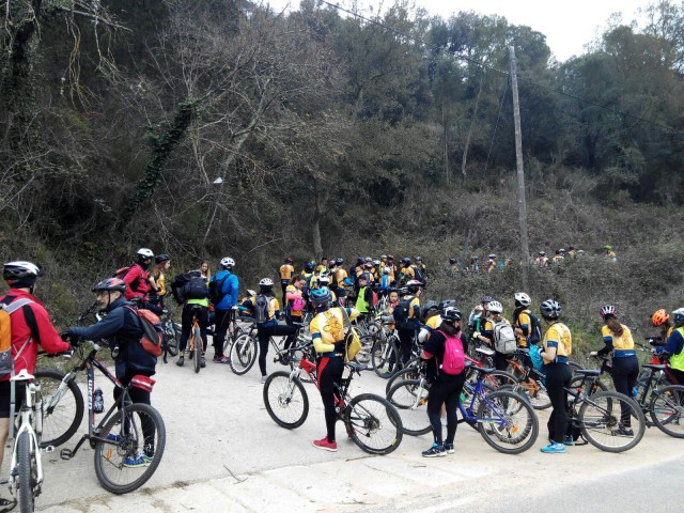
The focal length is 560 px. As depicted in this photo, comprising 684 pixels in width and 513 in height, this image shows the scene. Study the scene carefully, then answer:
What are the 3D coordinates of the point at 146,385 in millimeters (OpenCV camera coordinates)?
(-2025, 1337, 5785)

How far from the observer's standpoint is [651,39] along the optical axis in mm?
40375

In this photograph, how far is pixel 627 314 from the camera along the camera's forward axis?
19.1 metres

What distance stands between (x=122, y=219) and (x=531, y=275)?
13.9 meters

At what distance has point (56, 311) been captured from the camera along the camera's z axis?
41.9 feet

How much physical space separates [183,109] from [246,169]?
4769 millimetres

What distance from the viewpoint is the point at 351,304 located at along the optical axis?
18.8 meters

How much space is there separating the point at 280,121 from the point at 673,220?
2775 centimetres

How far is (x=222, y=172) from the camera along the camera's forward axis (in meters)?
21.3

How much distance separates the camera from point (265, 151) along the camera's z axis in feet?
74.8

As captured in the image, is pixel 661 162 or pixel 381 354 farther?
pixel 661 162

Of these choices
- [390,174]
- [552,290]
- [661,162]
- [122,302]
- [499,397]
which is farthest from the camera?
[661,162]

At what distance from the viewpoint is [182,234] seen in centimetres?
2108

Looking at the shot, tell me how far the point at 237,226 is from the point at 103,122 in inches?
241

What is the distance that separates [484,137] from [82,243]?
3358 centimetres

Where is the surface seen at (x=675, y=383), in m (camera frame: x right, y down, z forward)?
(5.54, 2.10, 9.25)

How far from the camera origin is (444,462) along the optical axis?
269 inches

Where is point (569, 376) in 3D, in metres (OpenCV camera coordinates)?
(3.05, 1.61, 7.48)

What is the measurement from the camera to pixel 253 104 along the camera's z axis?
22250 mm

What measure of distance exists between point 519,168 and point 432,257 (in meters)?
14.5

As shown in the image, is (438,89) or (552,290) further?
(438,89)

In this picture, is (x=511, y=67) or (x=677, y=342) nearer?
(x=677, y=342)

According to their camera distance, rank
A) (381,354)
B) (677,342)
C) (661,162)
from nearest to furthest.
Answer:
(677,342), (381,354), (661,162)
